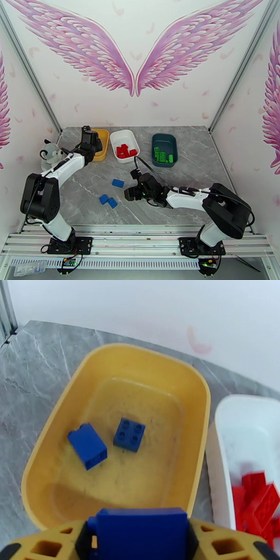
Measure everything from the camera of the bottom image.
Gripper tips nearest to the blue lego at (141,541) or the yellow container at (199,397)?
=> blue lego
